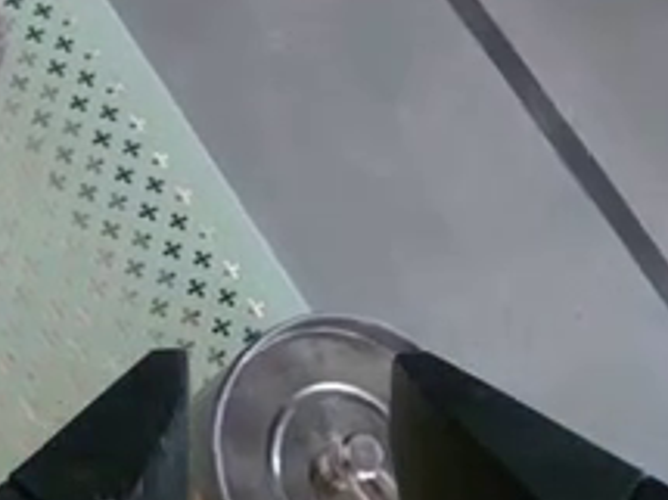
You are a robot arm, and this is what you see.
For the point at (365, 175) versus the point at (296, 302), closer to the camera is the point at (296, 302).
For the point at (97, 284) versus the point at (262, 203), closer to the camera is the point at (97, 284).
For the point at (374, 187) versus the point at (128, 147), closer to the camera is the point at (128, 147).
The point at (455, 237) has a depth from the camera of 1.76m.
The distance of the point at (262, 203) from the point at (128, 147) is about 1.26m.
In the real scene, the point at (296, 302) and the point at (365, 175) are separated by 1.38m, point to point.
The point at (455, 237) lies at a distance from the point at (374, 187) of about 0.16m.
